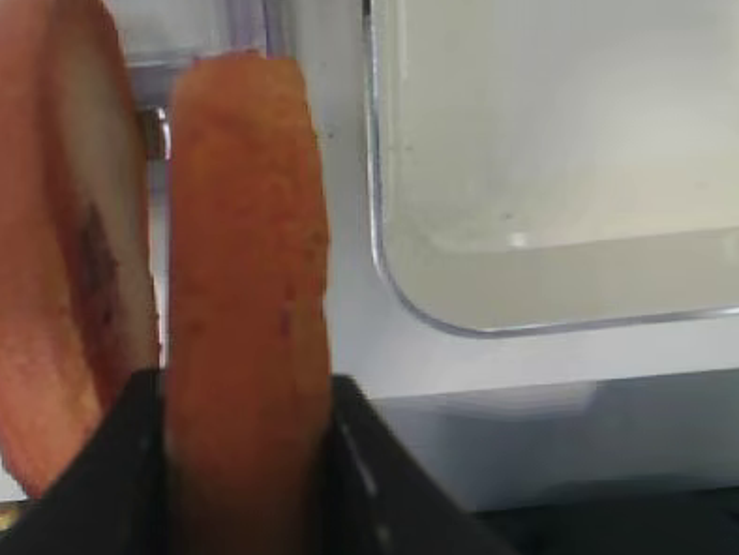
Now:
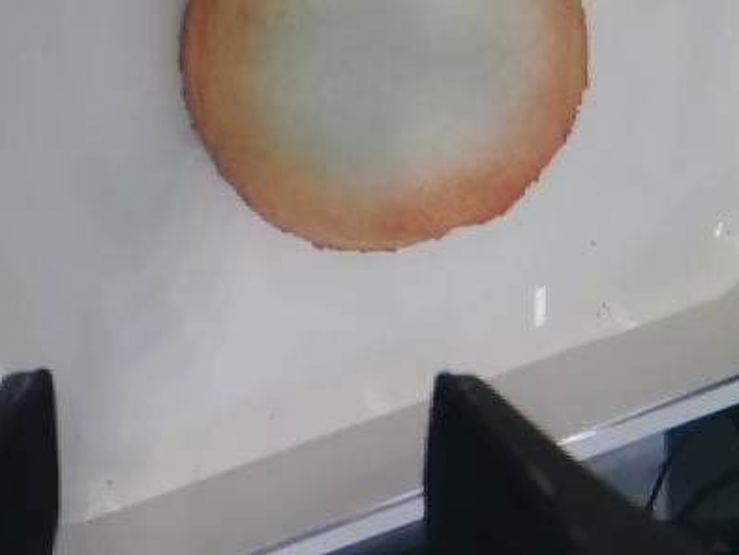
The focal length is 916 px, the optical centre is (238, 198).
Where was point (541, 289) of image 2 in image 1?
out of view
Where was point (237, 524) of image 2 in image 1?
[646, 285]
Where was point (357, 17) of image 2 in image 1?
out of view
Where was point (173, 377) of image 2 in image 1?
[611, 111]
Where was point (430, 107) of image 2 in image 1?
out of view
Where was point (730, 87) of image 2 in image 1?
out of view
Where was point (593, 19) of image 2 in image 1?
out of view
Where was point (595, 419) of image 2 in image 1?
out of view
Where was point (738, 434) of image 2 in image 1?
out of view
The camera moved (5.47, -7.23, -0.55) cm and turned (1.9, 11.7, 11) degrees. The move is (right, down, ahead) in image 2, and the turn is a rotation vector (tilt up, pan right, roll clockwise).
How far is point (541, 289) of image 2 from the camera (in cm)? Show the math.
Match in image 1: out of view, so can't triangulate
Estimated depth ~ 25.7 cm
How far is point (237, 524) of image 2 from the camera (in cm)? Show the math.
Match in image 1: (646, 285)
Lens distortion: small
Without the rotation = (646, 285) rotated by (-1.9, -11.7, -11) degrees = (451, 252)
Shift in y = 252 - 524 = -272 px
Pixels from centre = 252 - 198 = 54 px
Depth = (focal length * move down - pixels from centre * move ahead) / shift = (916 * (-7.23) - 54 * (-0.55)) / (-272) = (-6622.68 - (-29.7)) / (-272) = -6592.98 / (-272) = 24.2 cm
